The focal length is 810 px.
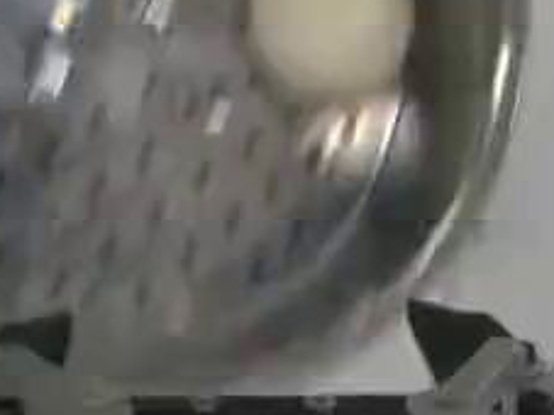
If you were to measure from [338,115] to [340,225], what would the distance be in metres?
0.049

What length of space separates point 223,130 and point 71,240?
0.081m

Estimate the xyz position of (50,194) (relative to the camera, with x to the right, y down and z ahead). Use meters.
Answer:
(-0.091, -0.005, 0.317)

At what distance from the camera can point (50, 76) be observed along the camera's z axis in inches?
12.38

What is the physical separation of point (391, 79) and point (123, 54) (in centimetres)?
11.6

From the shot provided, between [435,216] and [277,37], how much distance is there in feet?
0.329

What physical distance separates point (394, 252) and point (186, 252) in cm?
8.7

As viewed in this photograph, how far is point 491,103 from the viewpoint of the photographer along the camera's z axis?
12.60 inches

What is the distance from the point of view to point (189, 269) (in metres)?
0.348

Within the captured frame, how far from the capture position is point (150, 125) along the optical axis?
0.337 meters

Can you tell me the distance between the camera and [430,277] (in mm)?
304

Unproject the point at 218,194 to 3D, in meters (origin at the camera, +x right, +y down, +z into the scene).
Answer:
(-0.026, -0.006, 0.353)

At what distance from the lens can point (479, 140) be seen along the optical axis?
1.042ft

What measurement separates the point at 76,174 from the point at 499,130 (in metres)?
0.167

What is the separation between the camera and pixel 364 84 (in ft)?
1.148

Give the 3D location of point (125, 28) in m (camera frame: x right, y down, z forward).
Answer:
(-0.063, -0.075, 0.330)

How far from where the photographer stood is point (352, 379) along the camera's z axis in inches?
20.98

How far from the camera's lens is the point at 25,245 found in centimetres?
31.3

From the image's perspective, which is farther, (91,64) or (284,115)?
(284,115)
